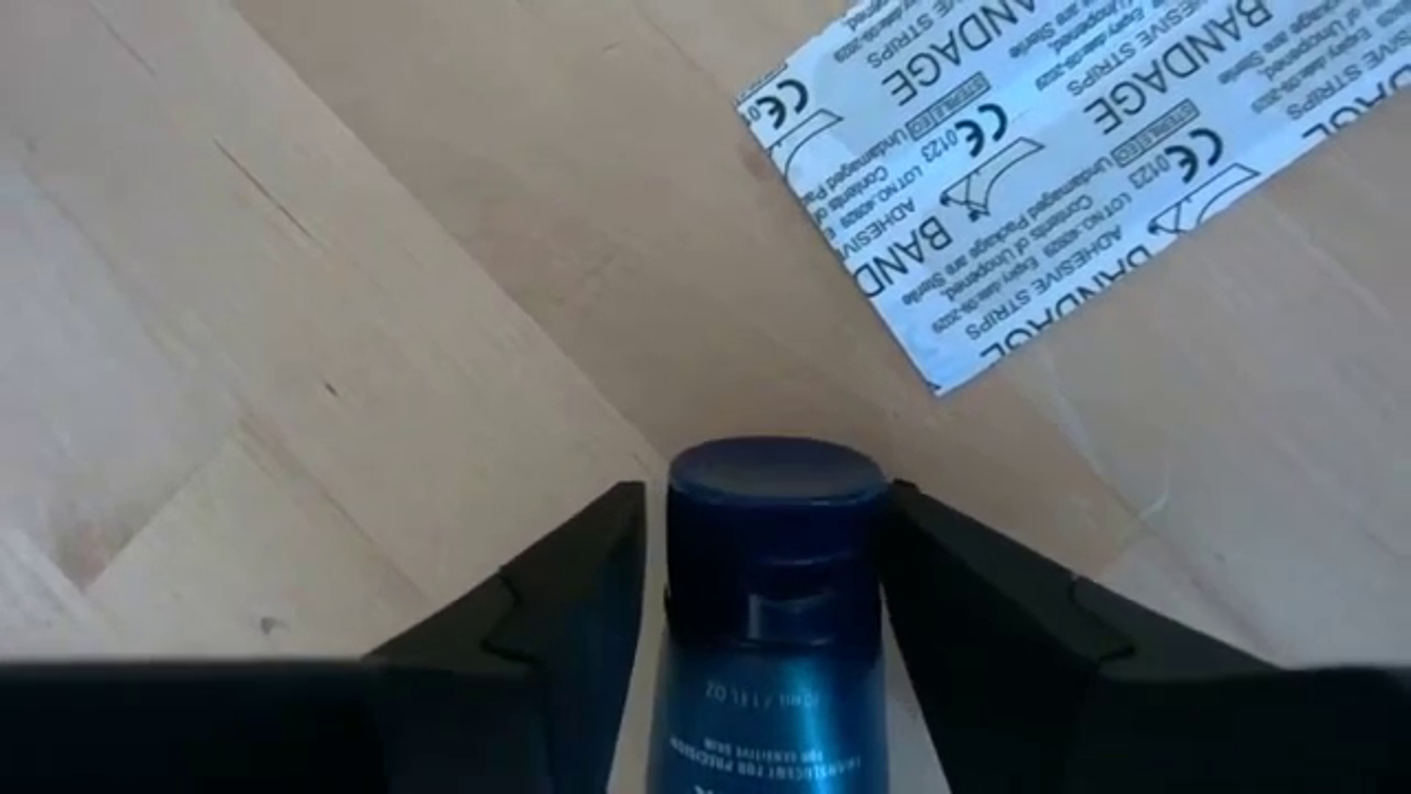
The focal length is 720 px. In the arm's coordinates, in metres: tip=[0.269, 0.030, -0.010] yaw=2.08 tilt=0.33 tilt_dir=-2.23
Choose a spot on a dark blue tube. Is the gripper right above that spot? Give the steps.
Dark blue tube: at (772, 596)
Going straight down, the gripper lands at: (770, 515)
Offset right in the picture ≈ 0.001 m
Offset up in the picture ≈ -0.005 m
Picture right, in the arm's axes = (cos(yaw), sin(yaw)) = (cos(2.08), sin(2.08)) = (-0.487, 0.873)
Picture up, in the arm's axes = (-sin(yaw), cos(yaw)) = (-0.873, -0.487)
Move = offset right × picture right + offset up × picture up = 0.001 × (-0.487, 0.873) + (-0.005) × (-0.873, -0.487) = (0.004, 0.003) m
Target = tip + move = (0.269, 0.030) + (0.004, 0.003) = (0.273, 0.033) m
Length of the move = √(0.004² + 0.003²) = 0.005 m
Lined up (within 0.02 m)? 0.005 < 0.02, so yes
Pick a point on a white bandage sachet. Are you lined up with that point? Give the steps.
White bandage sachet: at (1037, 155)
Going straight down, the gripper lands at: (770, 515)
Offset right in the picture ≈ 0.038 m
Offset up in the picture ≈ 0.054 m
Picture right, in the arm's axes = (cos(yaw), sin(yaw)) = (cos(2.08), sin(2.08)) = (-0.487, 0.873)
Picture up, in the arm's axes = (-sin(yaw), cos(yaw)) = (-0.873, -0.487)
Move = offset right × picture right + offset up × picture up = 0.038 × (-0.487, 0.873) + 0.054 × (-0.873, -0.487) = (-0.066, 0.007) m
Target = tip + move = (0.269, 0.030) + (-0.066, 0.007) = (0.203, 0.037) m
Length of the move = √((-0.066)² + 0.007²) = 0.066 m
Lined up (within 0.02 m)? 0.066 ≥ 0.02, so no
